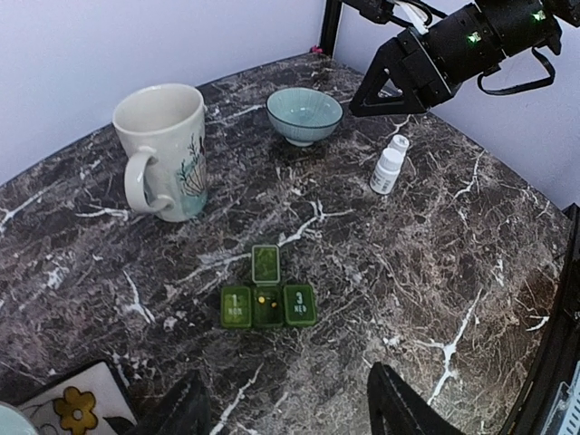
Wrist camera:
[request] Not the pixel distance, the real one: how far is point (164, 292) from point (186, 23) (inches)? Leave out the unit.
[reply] 18.5
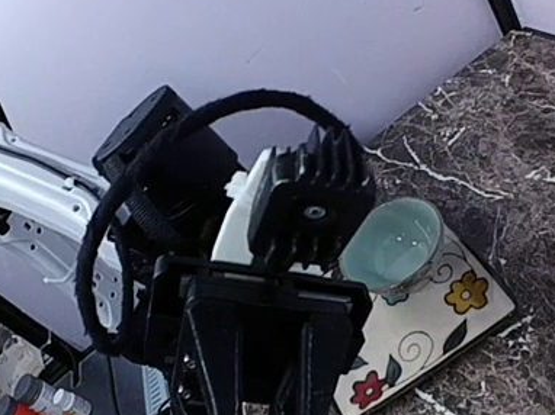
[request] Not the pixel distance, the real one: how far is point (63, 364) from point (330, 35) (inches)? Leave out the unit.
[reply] 30.4
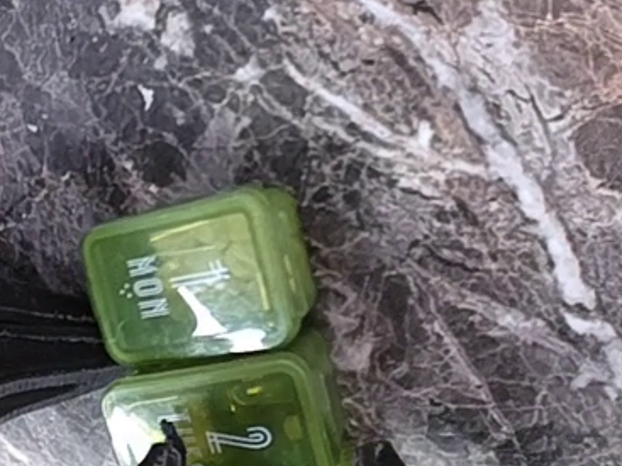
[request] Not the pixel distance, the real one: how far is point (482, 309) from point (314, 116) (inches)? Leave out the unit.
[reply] 2.1
